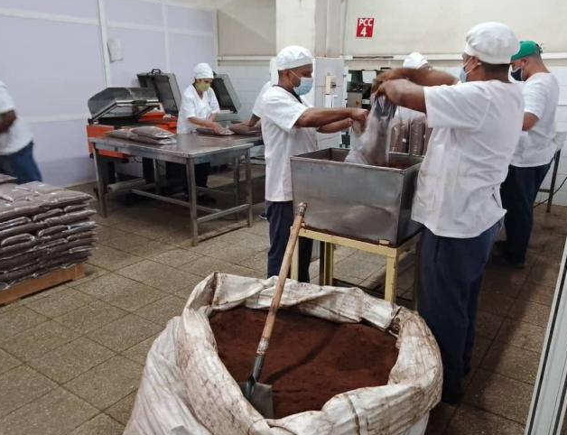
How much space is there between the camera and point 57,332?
248 centimetres

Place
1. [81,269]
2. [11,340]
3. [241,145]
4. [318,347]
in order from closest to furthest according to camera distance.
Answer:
[318,347] → [11,340] → [81,269] → [241,145]

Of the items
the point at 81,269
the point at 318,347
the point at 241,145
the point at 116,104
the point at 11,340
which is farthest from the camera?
the point at 116,104

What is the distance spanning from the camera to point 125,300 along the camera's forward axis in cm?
283

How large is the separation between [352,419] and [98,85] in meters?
5.46

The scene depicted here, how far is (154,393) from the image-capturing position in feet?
4.66

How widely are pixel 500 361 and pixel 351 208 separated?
1.16 metres

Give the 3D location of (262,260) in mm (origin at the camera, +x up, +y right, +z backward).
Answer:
(-327, -160, -3484)

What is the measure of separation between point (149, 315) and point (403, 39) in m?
4.37

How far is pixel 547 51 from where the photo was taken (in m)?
4.54

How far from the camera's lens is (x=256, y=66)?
6.70 metres

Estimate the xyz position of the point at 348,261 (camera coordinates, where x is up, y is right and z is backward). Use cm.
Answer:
(-34, 51, -351)

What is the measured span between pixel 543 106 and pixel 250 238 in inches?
94.9

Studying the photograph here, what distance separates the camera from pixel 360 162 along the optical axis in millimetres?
2056

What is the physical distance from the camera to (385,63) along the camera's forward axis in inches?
217

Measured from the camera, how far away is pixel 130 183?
4.86 meters

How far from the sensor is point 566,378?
4.00 feet

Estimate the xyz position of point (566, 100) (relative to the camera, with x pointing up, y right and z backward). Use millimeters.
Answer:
(1195, 2895, -4594)

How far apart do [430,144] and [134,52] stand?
5122 millimetres

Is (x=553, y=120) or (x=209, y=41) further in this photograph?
(x=209, y=41)

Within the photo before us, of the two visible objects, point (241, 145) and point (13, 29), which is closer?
point (241, 145)

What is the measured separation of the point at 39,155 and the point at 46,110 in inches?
20.0
